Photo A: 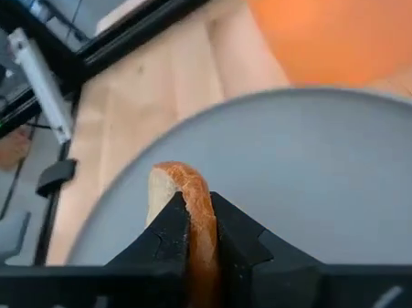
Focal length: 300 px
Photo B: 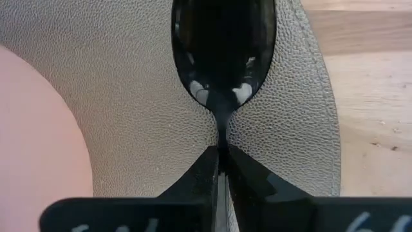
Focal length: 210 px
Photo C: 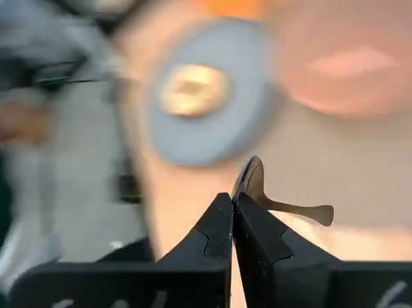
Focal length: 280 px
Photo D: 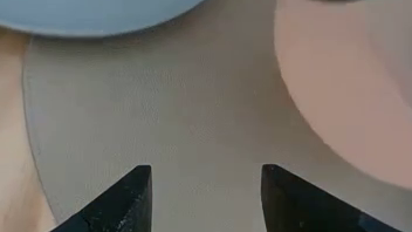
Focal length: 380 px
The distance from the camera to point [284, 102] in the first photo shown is twenty centimetres.
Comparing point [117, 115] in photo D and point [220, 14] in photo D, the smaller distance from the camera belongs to point [117, 115] in photo D.
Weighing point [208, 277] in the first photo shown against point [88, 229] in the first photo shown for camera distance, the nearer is point [208, 277] in the first photo shown.
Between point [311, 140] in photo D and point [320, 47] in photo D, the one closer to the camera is point [320, 47] in photo D.
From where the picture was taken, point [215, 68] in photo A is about twenty-eight centimetres away.
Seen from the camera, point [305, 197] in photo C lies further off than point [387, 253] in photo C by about six centimetres.
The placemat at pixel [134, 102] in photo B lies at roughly eleven centimetres from the camera.
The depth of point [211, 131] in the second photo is ten centimetres.
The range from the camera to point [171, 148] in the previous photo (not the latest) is forty-eight centimetres.
